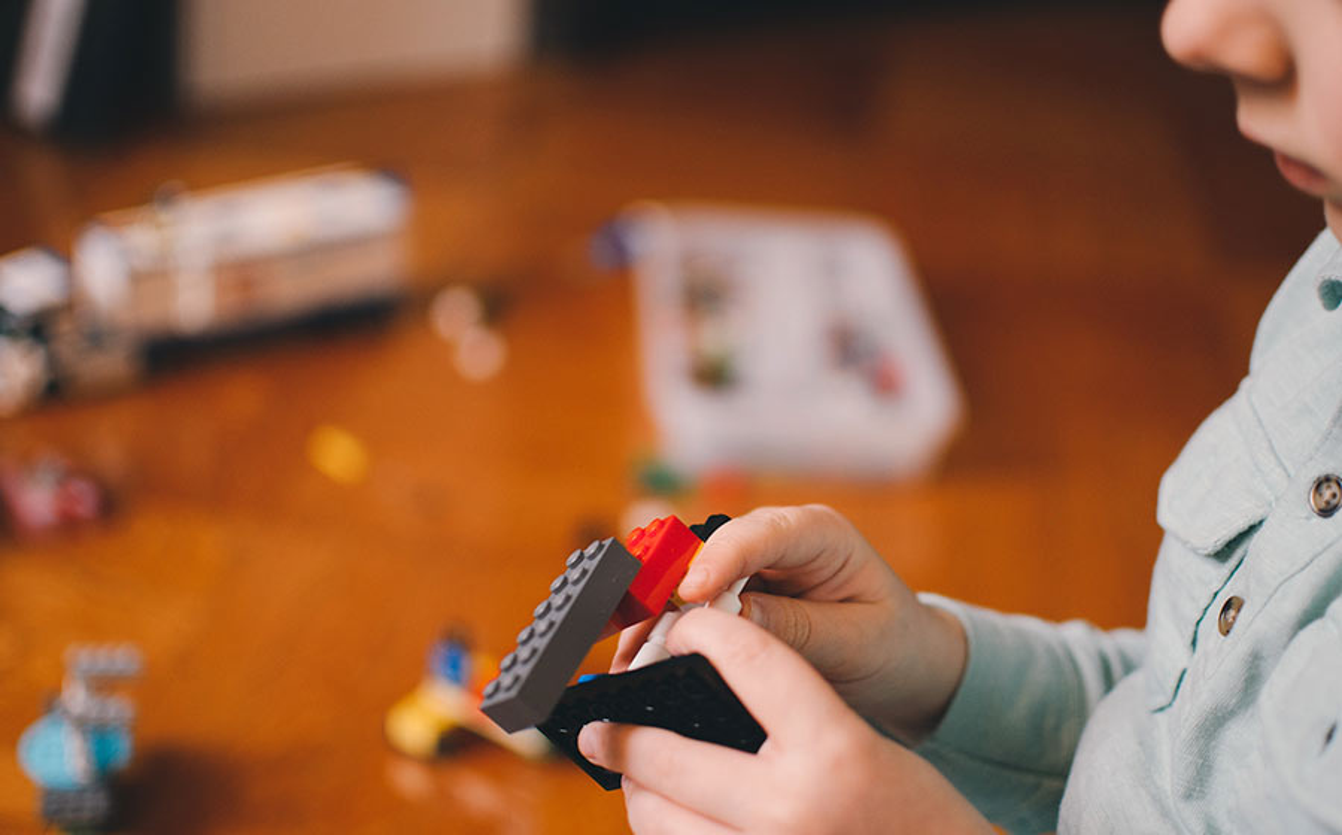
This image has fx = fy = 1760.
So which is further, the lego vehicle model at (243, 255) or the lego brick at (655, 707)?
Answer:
the lego vehicle model
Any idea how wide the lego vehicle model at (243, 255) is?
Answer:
6.8 cm
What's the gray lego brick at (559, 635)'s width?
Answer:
1.4 cm
